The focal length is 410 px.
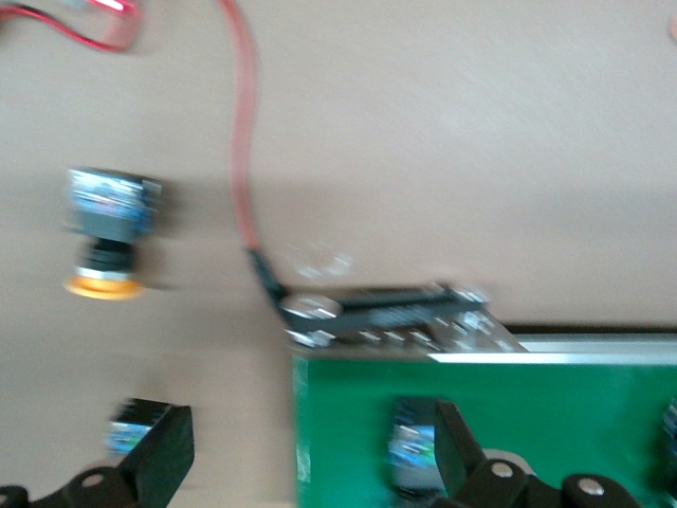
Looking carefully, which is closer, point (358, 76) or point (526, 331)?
point (358, 76)

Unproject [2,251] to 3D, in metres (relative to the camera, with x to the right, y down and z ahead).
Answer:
(-0.232, -0.005, 0.278)

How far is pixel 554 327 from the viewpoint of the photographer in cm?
30.5

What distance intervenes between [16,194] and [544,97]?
351 mm

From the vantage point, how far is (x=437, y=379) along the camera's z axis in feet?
0.771

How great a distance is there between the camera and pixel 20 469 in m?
0.322

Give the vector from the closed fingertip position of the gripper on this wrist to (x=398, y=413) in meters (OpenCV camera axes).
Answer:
(0.043, 0.029, 0.076)

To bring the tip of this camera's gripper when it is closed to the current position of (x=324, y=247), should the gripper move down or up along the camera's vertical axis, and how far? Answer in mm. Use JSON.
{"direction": "up", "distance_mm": 70}

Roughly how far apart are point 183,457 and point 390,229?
7.43 inches

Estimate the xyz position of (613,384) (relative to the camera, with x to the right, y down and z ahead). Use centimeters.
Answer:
(16.0, 7.4, 24.0)

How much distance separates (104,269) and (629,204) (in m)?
0.353

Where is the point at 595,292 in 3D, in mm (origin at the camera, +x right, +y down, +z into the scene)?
(186, 25, 299)

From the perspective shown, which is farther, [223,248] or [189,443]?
[223,248]

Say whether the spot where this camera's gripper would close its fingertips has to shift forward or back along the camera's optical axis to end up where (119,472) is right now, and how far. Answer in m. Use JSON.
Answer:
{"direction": "back", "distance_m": 0.057}

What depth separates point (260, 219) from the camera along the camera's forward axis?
277 millimetres

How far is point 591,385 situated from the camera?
0.239 meters

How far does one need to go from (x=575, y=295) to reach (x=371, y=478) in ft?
0.636

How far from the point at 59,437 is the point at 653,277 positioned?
465mm

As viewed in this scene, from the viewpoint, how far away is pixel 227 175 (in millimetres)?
269

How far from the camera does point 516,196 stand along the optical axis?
0.279 metres

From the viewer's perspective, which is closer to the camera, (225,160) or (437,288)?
(225,160)

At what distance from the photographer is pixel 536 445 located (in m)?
0.248

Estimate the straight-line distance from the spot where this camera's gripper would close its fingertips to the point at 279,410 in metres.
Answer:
0.166

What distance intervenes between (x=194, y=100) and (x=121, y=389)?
0.717 ft

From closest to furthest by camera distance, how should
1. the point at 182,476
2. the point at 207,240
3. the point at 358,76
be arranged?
the point at 182,476 → the point at 358,76 → the point at 207,240

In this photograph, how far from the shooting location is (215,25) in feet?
0.804

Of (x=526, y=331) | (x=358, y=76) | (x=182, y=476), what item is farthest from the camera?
(x=526, y=331)
